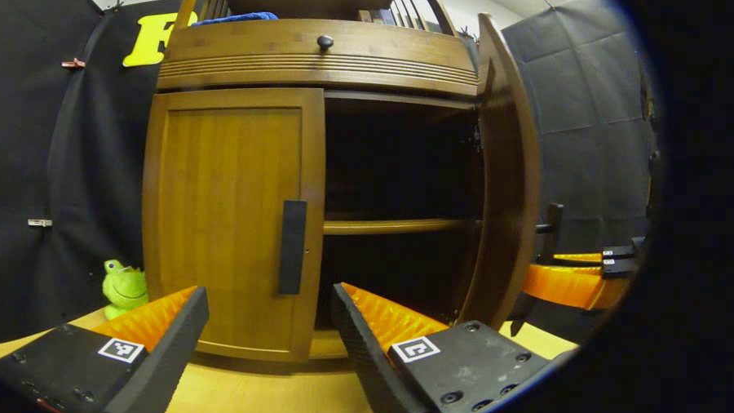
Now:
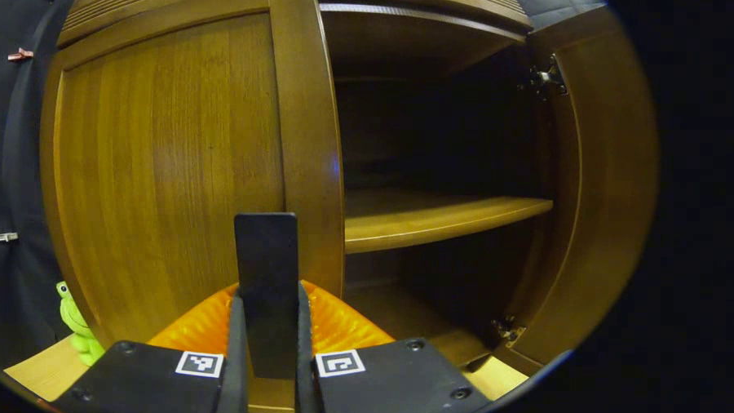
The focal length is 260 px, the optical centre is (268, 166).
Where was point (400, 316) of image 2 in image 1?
hidden
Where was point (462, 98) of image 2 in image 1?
[434, 145]
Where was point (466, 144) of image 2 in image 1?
[432, 179]
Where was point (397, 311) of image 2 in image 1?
hidden
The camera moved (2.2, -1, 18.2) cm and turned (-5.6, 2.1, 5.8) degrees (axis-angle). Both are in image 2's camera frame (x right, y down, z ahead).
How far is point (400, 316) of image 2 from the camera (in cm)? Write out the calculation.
In image 1: hidden, so can't triangulate
Depth by eye ≈ 39.4 cm
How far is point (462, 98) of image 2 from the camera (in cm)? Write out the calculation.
In image 1: (434, 145)
Lens distortion: too large to triangulate
Depth by eye ≈ 34.9 cm
